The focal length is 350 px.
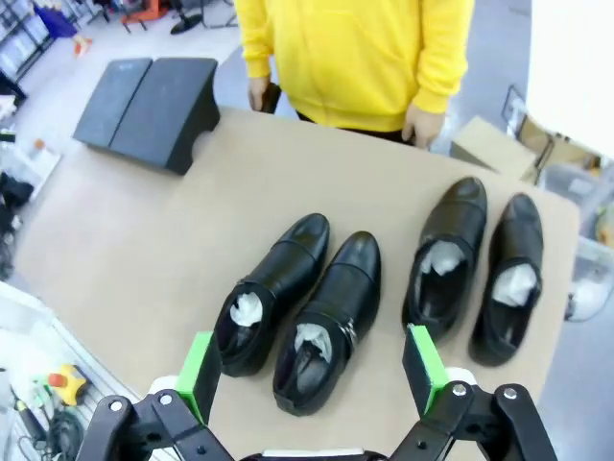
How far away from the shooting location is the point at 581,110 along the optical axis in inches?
21.10

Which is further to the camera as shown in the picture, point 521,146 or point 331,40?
point 521,146

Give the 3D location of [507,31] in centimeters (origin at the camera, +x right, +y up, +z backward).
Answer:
(143.2, 147.2, -188.5)

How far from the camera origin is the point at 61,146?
2.493 m

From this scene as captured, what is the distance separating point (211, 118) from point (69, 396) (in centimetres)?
72.2

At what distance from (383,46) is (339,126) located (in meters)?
0.277

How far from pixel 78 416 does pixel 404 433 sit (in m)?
0.761

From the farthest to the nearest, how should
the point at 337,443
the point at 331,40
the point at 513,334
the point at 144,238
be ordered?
1. the point at 144,238
2. the point at 331,40
3. the point at 337,443
4. the point at 513,334

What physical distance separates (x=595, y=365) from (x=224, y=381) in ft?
4.755

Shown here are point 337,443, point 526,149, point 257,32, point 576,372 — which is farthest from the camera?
point 526,149

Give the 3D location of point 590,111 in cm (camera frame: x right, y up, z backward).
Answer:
(60.4, 26.7, -53.0)

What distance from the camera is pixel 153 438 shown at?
0.278ft

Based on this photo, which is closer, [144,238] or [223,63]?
[144,238]

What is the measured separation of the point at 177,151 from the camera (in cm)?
64.3

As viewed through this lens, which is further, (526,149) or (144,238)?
(526,149)

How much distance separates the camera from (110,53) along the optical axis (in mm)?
3065

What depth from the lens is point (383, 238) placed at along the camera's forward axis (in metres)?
0.532

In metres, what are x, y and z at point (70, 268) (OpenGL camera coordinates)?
(-0.538, -0.070, -0.662)

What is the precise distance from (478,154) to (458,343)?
114.4 centimetres

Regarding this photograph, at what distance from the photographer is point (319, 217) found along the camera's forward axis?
537 mm

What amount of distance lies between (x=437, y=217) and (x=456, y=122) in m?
1.433

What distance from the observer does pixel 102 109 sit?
0.753 metres

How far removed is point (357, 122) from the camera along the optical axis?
0.814m
